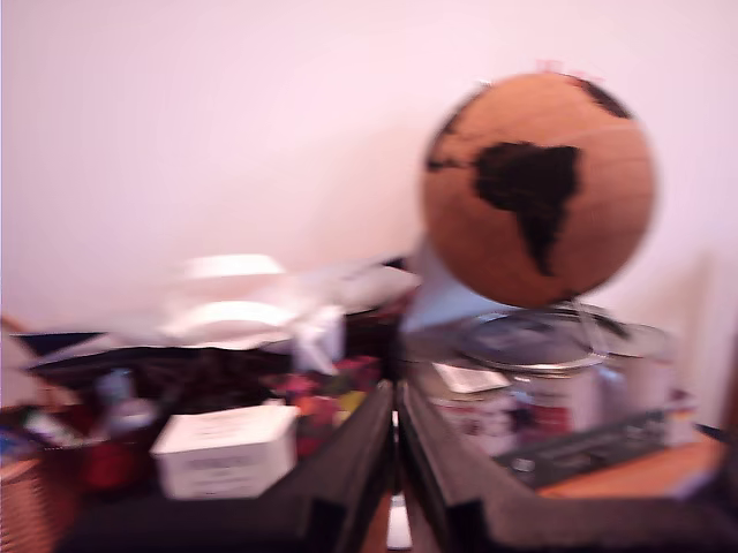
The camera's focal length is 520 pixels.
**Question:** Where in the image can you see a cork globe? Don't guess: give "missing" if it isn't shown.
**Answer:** [539, 188]

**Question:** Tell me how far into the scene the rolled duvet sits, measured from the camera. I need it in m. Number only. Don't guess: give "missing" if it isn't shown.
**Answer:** missing

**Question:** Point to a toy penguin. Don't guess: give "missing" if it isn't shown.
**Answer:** missing

